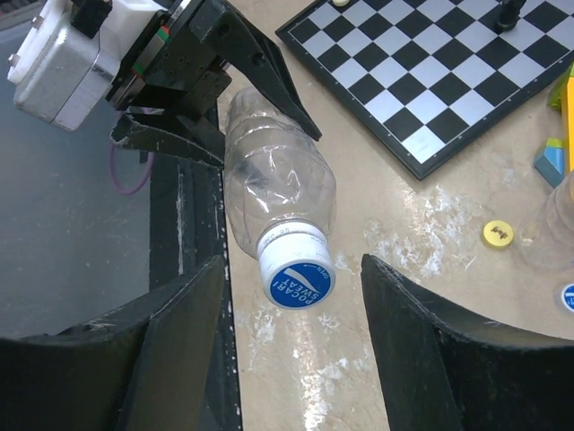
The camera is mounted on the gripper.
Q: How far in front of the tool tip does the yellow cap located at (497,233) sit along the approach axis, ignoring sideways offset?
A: 5.7 inches.
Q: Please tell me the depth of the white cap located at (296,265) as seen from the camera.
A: 5.2 inches.
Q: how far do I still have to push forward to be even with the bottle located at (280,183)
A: 1.4 inches.
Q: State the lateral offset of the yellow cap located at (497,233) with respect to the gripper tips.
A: 8.5 inches to the right.
